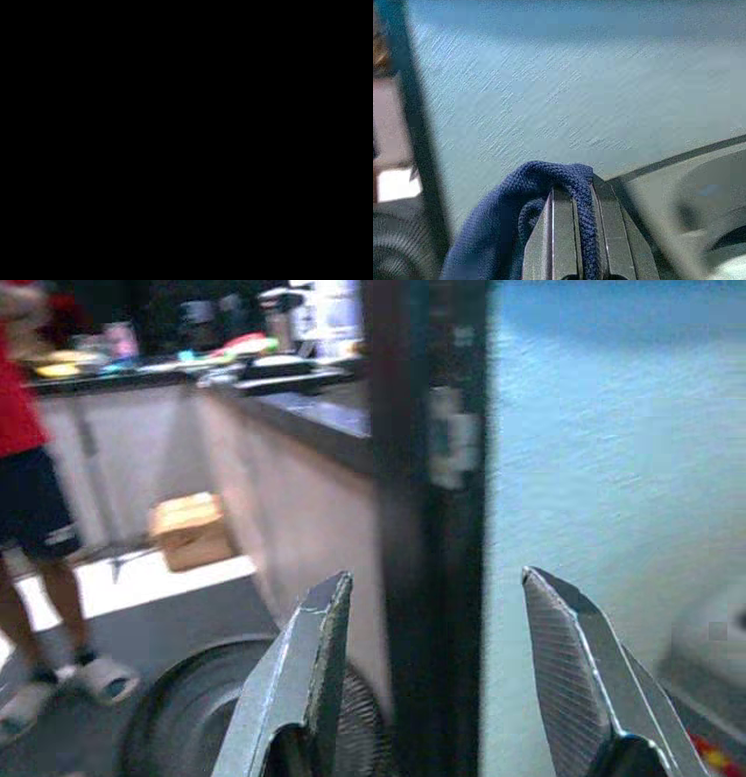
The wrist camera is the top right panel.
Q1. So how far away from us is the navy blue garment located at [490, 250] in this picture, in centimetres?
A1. 10.8

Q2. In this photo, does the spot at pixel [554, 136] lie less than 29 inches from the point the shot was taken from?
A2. yep

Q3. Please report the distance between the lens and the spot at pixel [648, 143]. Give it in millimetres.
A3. 436

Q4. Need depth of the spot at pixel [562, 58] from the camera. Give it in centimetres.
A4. 36.3

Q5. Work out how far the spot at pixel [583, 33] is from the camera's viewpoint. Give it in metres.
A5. 0.362

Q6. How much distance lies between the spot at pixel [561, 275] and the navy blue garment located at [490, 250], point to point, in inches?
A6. 2.1

